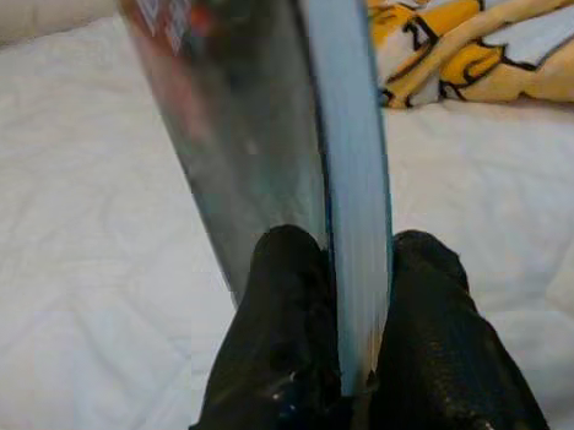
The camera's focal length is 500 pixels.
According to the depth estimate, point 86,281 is 401 millimeters from the camera.
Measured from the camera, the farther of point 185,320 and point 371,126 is point 185,320.
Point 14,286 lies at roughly 419 millimeters from the camera.
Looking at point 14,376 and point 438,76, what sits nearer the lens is point 14,376.
